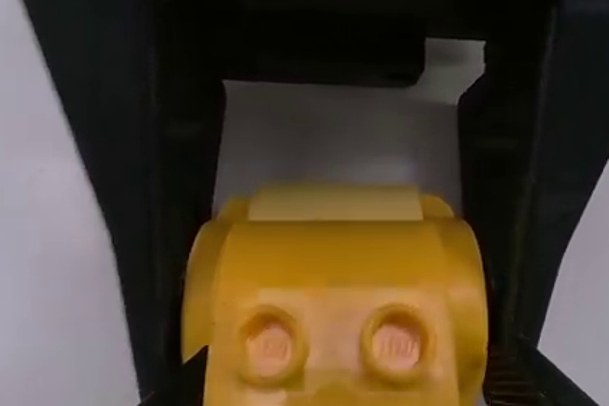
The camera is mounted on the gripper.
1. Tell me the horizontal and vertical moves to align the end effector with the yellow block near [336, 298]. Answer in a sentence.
Move 0.2 inches to the left and 0.8 inches up to align with the yellow block.
